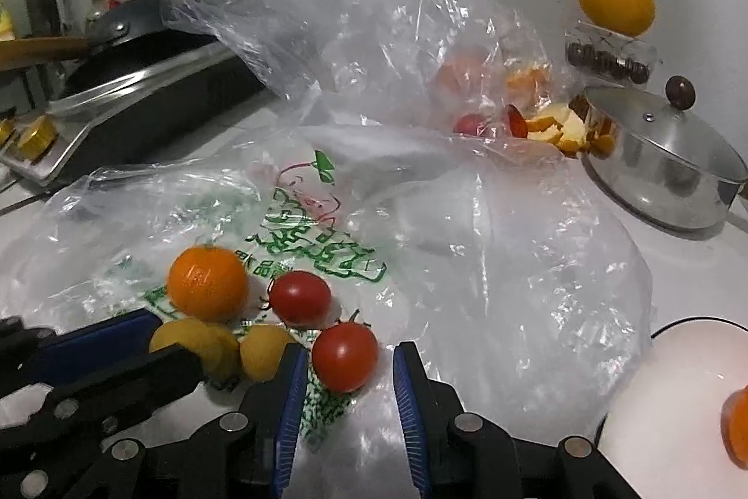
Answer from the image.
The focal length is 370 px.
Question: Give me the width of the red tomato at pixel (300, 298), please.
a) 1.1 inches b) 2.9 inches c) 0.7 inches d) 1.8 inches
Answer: a

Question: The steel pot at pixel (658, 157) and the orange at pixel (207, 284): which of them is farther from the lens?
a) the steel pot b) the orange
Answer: a

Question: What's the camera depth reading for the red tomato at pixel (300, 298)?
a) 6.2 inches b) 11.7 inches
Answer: a

